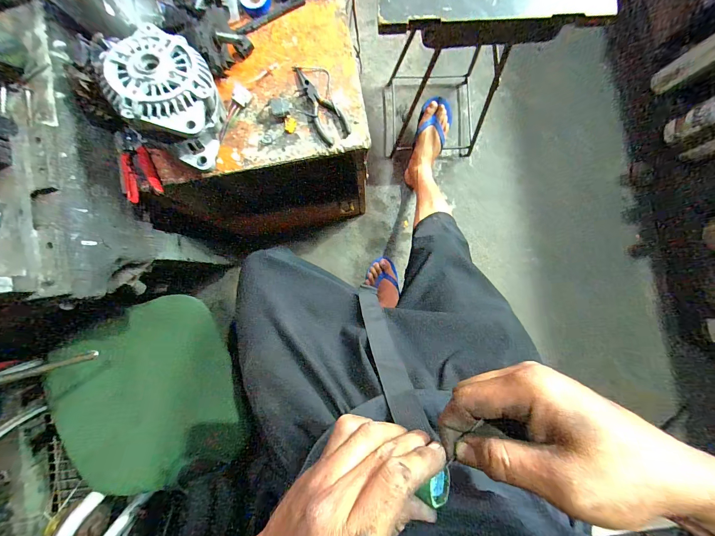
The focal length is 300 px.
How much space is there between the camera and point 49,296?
0.44 m

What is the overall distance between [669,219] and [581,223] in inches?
9.75

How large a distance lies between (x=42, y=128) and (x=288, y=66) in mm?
388

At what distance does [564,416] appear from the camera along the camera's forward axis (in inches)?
6.49

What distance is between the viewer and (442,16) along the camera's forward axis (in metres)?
0.51

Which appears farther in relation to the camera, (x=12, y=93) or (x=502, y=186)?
(x=502, y=186)

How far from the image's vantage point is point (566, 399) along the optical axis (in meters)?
0.17

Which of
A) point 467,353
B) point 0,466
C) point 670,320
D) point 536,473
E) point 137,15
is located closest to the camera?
point 536,473

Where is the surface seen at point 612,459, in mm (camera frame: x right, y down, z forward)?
(130, 98, 156)

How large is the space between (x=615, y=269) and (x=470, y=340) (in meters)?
0.98

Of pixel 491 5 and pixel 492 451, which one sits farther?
pixel 491 5

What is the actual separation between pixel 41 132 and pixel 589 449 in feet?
2.38

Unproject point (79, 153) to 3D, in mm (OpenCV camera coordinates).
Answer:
(-442, -182, 485)

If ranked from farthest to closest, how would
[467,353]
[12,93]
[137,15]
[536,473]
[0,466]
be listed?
[0,466] → [137,15] → [12,93] → [467,353] → [536,473]

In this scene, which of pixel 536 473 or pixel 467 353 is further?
pixel 467 353

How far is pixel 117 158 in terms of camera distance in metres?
0.53

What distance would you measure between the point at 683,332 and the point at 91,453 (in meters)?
1.81

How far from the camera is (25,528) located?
2.801ft

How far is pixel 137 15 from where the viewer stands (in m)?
0.54

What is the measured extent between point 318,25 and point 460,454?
2.173 feet

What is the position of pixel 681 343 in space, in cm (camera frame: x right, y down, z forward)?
(113.1, 26.3, 106.4)

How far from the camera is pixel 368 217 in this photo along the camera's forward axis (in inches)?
40.06

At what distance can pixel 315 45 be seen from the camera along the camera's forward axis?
1.765 ft
